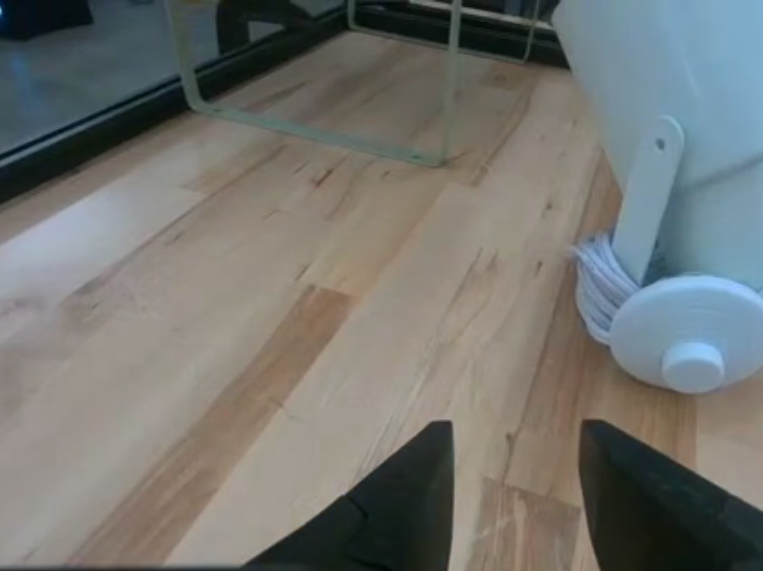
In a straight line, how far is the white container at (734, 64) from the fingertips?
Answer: 189 mm.
